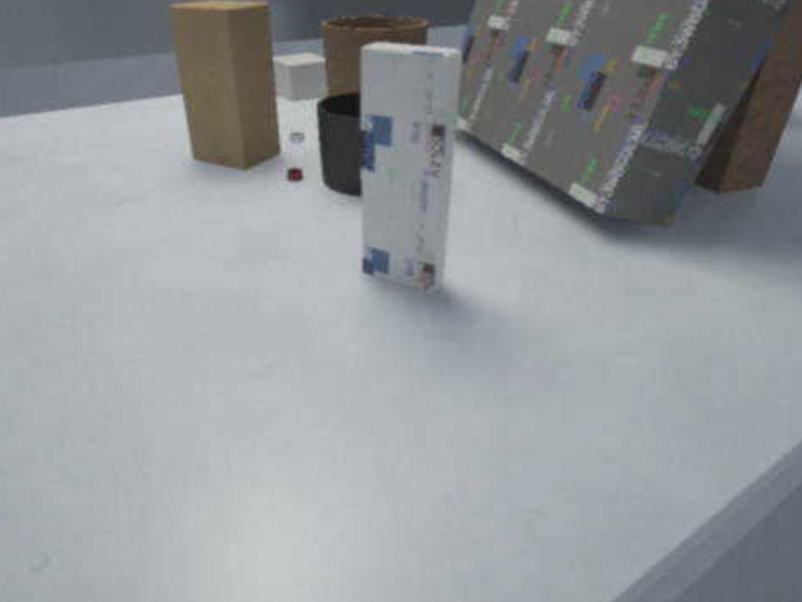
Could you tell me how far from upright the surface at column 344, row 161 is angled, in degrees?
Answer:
Approx. 3°.
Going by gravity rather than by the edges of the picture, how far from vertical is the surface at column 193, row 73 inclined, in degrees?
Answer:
Approx. 0°.
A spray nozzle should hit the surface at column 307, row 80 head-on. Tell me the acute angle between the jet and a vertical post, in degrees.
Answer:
Approx. 90°.
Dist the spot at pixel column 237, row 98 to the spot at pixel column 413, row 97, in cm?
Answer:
Approx. 16 cm.
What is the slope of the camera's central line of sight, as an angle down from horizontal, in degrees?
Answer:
Approx. 34°.
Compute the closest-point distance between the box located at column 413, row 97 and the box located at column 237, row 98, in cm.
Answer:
Approx. 14 cm.
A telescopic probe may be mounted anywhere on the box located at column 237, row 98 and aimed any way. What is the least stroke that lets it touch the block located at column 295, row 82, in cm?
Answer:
Approx. 12 cm.
